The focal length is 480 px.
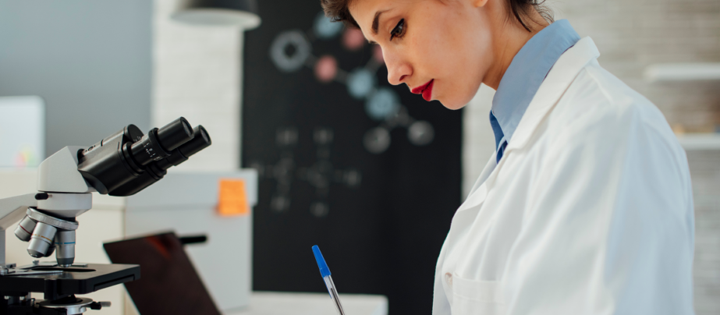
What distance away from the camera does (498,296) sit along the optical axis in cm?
59

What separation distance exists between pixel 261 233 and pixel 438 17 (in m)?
2.23

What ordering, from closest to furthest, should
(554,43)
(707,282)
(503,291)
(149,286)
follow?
(503,291) < (554,43) < (149,286) < (707,282)

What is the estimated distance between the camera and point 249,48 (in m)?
2.78

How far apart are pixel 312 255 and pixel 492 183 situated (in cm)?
209

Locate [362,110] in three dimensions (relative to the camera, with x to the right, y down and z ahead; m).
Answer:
(0.01, -0.26, 2.66)

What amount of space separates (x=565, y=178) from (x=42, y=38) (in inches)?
144

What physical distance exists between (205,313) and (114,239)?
279mm

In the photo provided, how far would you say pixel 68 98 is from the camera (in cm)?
314

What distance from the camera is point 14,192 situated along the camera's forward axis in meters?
1.20

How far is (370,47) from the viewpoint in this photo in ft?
8.74

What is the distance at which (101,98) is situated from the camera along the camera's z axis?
122 inches

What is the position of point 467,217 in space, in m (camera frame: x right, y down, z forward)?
(0.17, 0.09, 0.74)

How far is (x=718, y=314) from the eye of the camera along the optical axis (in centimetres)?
238

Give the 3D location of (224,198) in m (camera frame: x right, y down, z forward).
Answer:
(-0.40, 0.12, 1.41)

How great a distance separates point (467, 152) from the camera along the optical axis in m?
2.58

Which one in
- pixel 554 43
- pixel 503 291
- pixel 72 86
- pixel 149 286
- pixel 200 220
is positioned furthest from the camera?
pixel 72 86

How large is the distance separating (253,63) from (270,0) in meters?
0.37

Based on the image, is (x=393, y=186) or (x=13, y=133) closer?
(x=393, y=186)

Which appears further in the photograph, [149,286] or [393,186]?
[393,186]

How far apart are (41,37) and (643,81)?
3.68m

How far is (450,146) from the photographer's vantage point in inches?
102

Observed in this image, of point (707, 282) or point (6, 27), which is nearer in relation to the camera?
point (707, 282)
